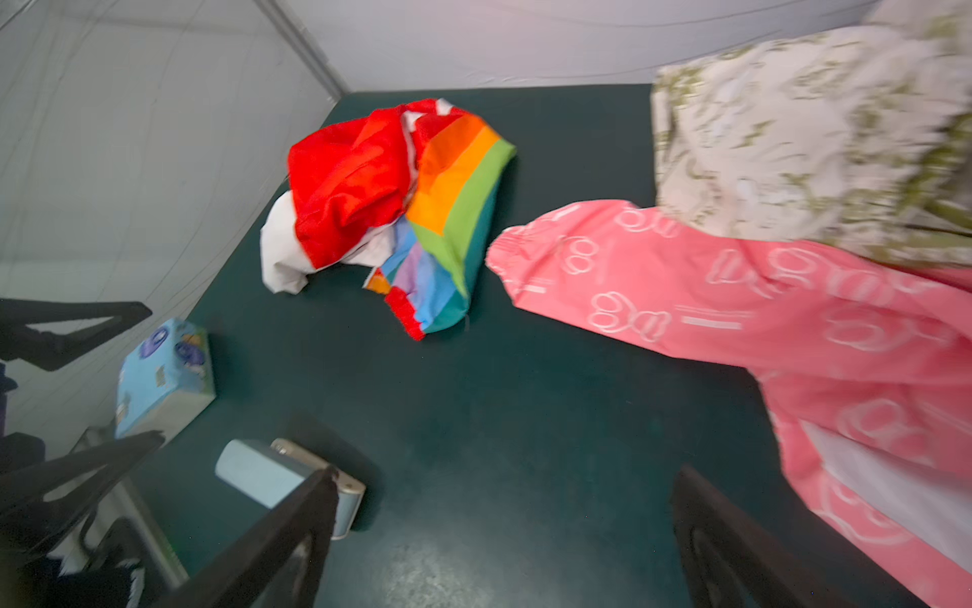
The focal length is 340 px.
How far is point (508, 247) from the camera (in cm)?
36.3
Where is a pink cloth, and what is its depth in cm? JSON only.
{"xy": [848, 334], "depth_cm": 22.6}
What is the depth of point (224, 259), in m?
0.676
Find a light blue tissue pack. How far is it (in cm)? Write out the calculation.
Position in the image: (167, 389)
Edge pixels: (119, 375), (213, 383)
Size in the image = √((213 − 119)² + (383 − 375)²) = 94 px
True size ≈ 13.3 cm
Depth = focal length × true size ÷ size in the image = 340 × 13.3 ÷ 94 = 48.1 cm
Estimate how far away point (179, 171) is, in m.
0.589
